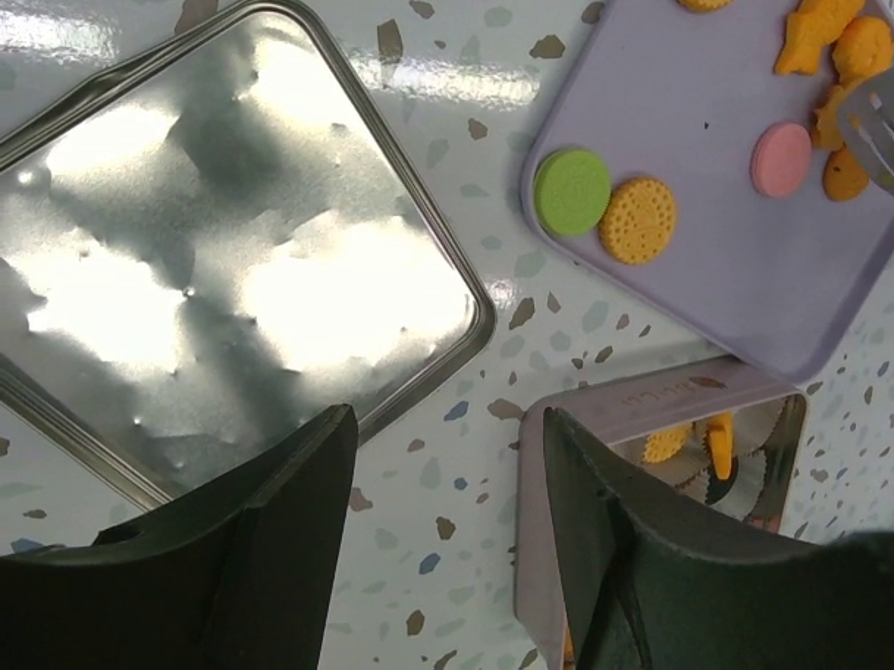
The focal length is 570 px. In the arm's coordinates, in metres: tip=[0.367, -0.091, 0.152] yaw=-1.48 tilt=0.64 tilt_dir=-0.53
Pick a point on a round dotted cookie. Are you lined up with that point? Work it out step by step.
Round dotted cookie: at (637, 225)
Spot straight below the gripper: (341, 285)
Error right in the image ~ 0.159 m
Error up in the image ~ 0.020 m
Image right, in the arm's axes = (cos(yaw), sin(yaw)) = (cos(-1.48), sin(-1.48)) = (0.091, -0.996)
Image up, in the arm's axes = (-sin(yaw), cos(yaw)) = (0.996, 0.091)
Move = error right * image right + error up * image up = 0.159 * (0.091, -0.996) + 0.020 * (0.996, 0.091) = (0.034, -0.157) m
Goal = tip + move = (0.367, -0.091) + (0.034, -0.157) = (0.401, -0.248) m
Length of the move = sqrt(0.034**2 + (-0.157)**2) = 0.161 m
Lined up (within 0.02 m)? 0.161 >= 0.02, so no
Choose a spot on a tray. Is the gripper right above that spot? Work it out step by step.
Tray: at (673, 93)
Spot straight below the gripper: (341, 285)
Error right in the image ~ 0.183 m
Error up in the image ~ 0.089 m
Image right, in the arm's axes = (cos(yaw), sin(yaw)) = (cos(-1.48), sin(-1.48)) = (0.091, -0.996)
Image up, in the arm's axes = (-sin(yaw), cos(yaw)) = (0.996, 0.091)
Move = error right * image right + error up * image up = 0.183 * (0.091, -0.996) + 0.089 * (0.996, 0.091) = (0.105, -0.174) m
Goal = tip + move = (0.367, -0.091) + (0.105, -0.174) = (0.472, -0.265) m
Length of the move = sqrt(0.105**2 + (-0.174)**2) = 0.203 m
Lined up (within 0.02 m)? 0.203 >= 0.02, so no
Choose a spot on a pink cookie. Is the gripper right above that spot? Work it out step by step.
Pink cookie: at (781, 162)
Spot straight below the gripper: (341, 285)
Error right in the image ~ 0.269 m
Error up in the image ~ 0.052 m
Image right, in the arm's axes = (cos(yaw), sin(yaw)) = (cos(-1.48), sin(-1.48)) = (0.091, -0.996)
Image up, in the arm's axes = (-sin(yaw), cos(yaw)) = (0.996, 0.091)
Move = error right * image right + error up * image up = 0.269 * (0.091, -0.996) + 0.052 * (0.996, 0.091) = (0.076, -0.263) m
Goal = tip + move = (0.367, -0.091) + (0.076, -0.263) = (0.443, -0.354) m
Length of the move = sqrt(0.076**2 + (-0.263)**2) = 0.274 m
Lined up (within 0.02 m)? 0.274 >= 0.02, so no
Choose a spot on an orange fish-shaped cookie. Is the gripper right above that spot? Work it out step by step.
Orange fish-shaped cookie: at (833, 0)
Spot straight below the gripper: (341, 285)
Error right in the image ~ 0.275 m
Error up in the image ~ 0.139 m
Image right, in the arm's axes = (cos(yaw), sin(yaw)) = (cos(-1.48), sin(-1.48)) = (0.091, -0.996)
Image up, in the arm's axes = (-sin(yaw), cos(yaw)) = (0.996, 0.091)
Move = error right * image right + error up * image up = 0.275 * (0.091, -0.996) + 0.139 * (0.996, 0.091) = (0.163, -0.261) m
Goal = tip + move = (0.367, -0.091) + (0.163, -0.261) = (0.530, -0.352) m
Length of the move = sqrt(0.163**2 + (-0.261)**2) = 0.308 m
Lined up (within 0.02 m)? 0.308 >= 0.02, so no
